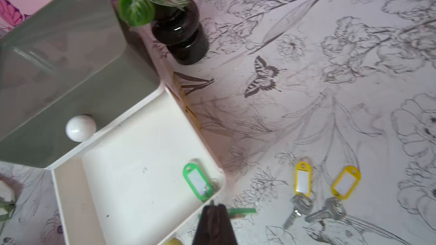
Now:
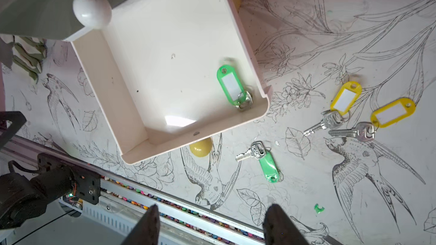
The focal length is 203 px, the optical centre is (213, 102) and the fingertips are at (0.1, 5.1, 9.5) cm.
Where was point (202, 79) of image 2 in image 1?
[171, 185]
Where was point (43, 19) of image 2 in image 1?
[36, 145]
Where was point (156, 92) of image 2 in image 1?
[127, 211]
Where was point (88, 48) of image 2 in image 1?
[67, 178]
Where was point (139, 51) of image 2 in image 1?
[114, 173]
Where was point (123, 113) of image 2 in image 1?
[88, 241]
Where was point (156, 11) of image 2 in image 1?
[131, 137]
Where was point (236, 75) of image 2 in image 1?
[200, 171]
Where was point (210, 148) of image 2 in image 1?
out of view
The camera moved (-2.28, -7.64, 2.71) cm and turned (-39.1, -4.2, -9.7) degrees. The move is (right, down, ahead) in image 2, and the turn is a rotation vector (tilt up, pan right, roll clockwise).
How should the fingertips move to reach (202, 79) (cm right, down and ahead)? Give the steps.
In image 1: (171, 185)
Lens distortion: small, but non-square pixels can throw off triangulation
Estimated depth: about 25.8 cm
Right of the camera: about -1.4 cm
Down from the camera: about -2.7 cm
Offset = (right, down, depth) - fingertips = (-1.4, -2.7, 25.8) - (0.1, 5.1, 9.5) = (-1.5, -7.8, 16.3) cm
Between the fingers? no
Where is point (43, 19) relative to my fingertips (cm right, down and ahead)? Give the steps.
In image 1: (36, 145)
Lens distortion: small, but non-square pixels can throw off triangulation
Estimated depth: about 18.7 cm
Right of the camera: about -15.7 cm
Down from the camera: about -7.1 cm
Offset = (right, down, depth) - fingertips = (-15.7, -7.1, 18.7) - (0.1, 5.1, 9.5) = (-15.8, -12.2, 9.2) cm
Between the fingers? no
